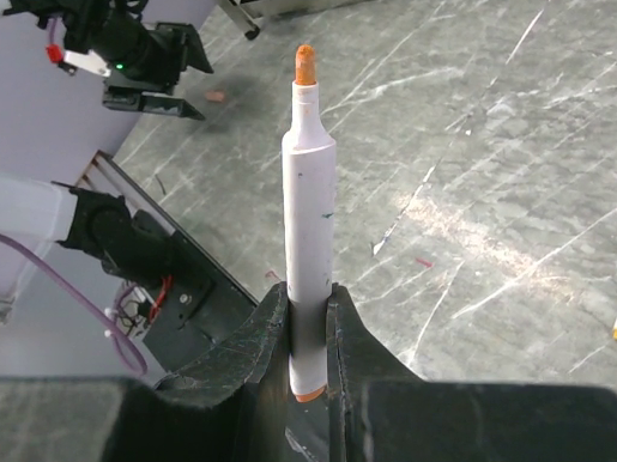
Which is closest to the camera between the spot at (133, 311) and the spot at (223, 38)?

The spot at (133, 311)

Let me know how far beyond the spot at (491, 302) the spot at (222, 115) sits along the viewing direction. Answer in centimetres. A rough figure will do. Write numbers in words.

Twenty-eight centimetres

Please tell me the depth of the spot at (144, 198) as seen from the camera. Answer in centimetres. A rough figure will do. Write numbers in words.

Sixty-eight centimetres

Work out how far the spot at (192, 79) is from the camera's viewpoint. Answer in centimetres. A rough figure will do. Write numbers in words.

Seventy-two centimetres

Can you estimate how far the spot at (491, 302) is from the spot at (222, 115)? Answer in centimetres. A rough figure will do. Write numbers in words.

Forty-four centimetres

